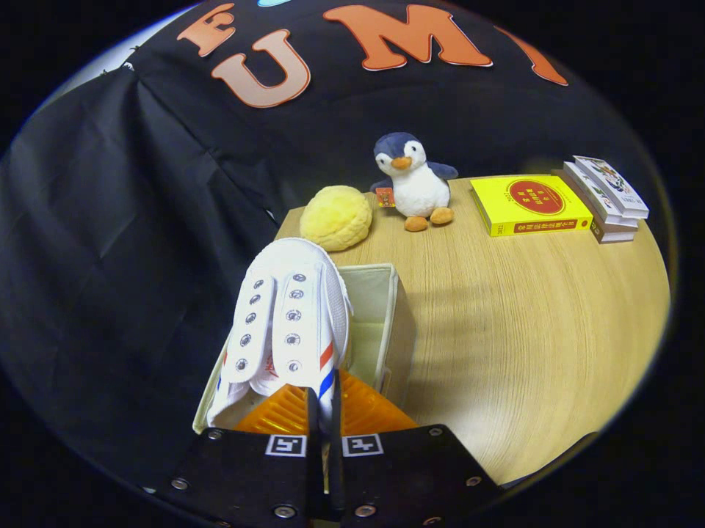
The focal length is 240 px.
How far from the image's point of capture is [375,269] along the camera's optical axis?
0.817 ft

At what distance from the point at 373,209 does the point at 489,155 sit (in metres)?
0.390

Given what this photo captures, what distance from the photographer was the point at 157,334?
59.1 cm

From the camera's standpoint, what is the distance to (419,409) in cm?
26.0

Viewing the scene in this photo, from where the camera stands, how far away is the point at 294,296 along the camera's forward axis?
0.464 ft

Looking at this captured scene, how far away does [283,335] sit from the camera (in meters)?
0.126

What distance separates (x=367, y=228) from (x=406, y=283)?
164 mm

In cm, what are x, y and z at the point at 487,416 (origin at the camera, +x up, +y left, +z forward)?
(-22.3, -18.7, 21.5)

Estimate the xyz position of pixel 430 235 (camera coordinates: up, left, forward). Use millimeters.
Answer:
(68, -160, 472)

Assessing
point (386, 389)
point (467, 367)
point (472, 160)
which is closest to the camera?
point (386, 389)

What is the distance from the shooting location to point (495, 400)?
0.749ft

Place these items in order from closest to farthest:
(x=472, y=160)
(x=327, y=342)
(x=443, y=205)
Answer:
(x=327, y=342) → (x=443, y=205) → (x=472, y=160)

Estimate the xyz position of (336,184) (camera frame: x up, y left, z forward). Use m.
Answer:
(0.323, 0.050, 0.810)

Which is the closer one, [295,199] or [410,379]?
[410,379]

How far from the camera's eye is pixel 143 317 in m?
0.557

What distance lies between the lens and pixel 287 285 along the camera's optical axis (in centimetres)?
14.7

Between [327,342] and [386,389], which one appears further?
[386,389]

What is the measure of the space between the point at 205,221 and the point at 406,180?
75.9 cm

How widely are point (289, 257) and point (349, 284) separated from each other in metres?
0.130

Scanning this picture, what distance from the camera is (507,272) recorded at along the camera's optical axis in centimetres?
35.4

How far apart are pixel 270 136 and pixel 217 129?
229 mm

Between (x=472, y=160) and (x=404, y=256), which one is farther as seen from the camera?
(x=472, y=160)

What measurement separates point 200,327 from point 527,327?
977mm
